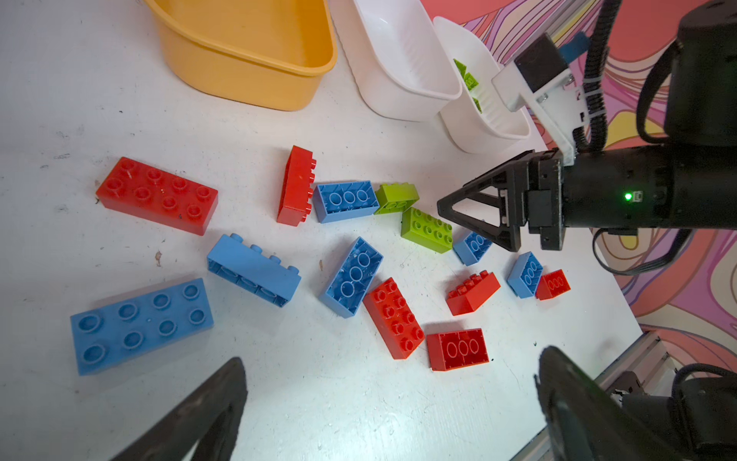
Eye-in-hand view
From which side should air be blown at the red lego seen at <142, 191> to move it toward the photo's middle, left or right? -> left
If sunlight bounced off a mirror at the blue lego seen at <349, 285> and landed on the red lego seen at <142, 191>, which way in the frame would the reflected light travel, right or left? -> left
From the camera's view, to catch the blue brick seen at <116, 332> before it topples sideways into the blue lego seen at <349, 285>, put the support on its right or left side? -> right
Which way must the camera pan, right or left, for the yellow tub seen at <242, 64> to arrive at the middle of the frame? -> left
